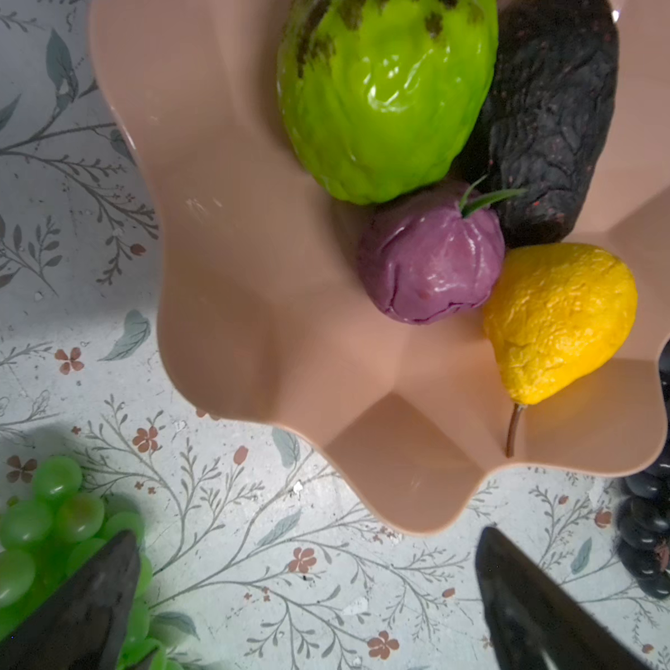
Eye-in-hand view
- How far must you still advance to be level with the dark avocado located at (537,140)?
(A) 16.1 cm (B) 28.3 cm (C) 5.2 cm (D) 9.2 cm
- D
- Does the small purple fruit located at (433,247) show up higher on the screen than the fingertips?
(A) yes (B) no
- A
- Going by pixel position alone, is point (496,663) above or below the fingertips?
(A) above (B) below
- B
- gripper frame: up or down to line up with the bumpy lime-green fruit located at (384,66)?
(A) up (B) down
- A
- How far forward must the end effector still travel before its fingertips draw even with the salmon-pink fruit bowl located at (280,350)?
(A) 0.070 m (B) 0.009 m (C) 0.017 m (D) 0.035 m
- A
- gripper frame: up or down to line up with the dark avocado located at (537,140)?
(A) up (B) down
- A
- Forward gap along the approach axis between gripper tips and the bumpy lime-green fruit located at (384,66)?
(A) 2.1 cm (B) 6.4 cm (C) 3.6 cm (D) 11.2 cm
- B
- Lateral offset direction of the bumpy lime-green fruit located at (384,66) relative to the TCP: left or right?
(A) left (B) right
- B
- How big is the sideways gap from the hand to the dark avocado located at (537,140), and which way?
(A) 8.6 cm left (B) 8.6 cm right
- B
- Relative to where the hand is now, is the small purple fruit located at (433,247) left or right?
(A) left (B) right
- B
